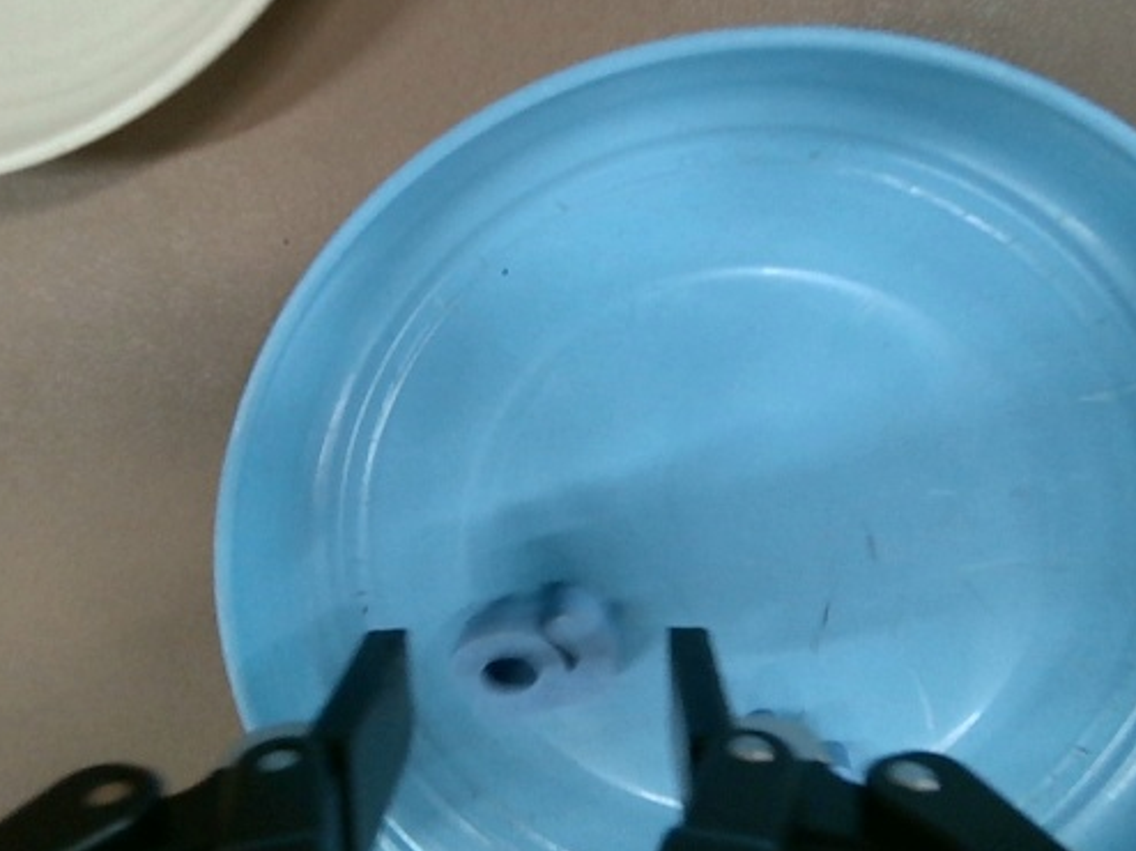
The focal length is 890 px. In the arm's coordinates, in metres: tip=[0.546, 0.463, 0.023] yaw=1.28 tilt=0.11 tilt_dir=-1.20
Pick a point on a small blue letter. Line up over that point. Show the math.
Small blue letter: at (536, 645)
Going straight down, the gripper lands at: (537, 664)
Gap right in the image ≈ 0.000 m
Gap up in the image ≈ 0.004 m
Image right, in the arm's axes = (cos(yaw), sin(yaw)) = (cos(1.28), sin(1.28)) = (0.287, 0.958)
Image up, in the arm's axes = (-sin(yaw), cos(yaw)) = (-0.958, 0.287)
Move = gap right × image right + gap up × image up = 0.000 × (0.287, 0.958) + 0.004 × (-0.958, 0.287) = (-0.004, 0.001) m
Goal = tip + move = (0.546, 0.463) + (-0.004, 0.001) = (0.542, 0.464) m
Distance to move = √((-0.004)² + 0.001²) = 0.004 m
Lined up already (within 0.02 m)? 0.004 < 0.02, so yes
